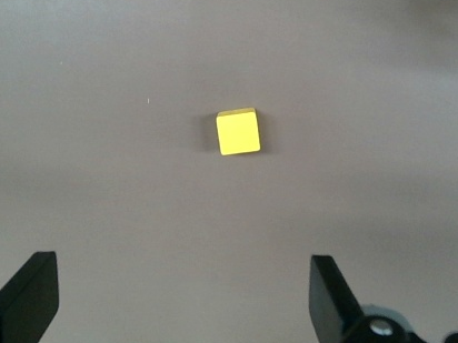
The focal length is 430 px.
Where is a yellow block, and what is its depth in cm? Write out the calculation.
Pixel: (237, 132)
Edges: (236, 108), (241, 155)
Size in the image = sqrt((241 - 236)^2 + (155 - 108)^2) = 47 px
True size: about 5.8 cm
Depth = focal length * true size / size in the image = 430 * 5.8 / 47 = 53.1 cm
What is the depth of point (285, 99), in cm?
58.0
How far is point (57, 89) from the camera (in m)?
0.60
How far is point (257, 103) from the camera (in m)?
0.58
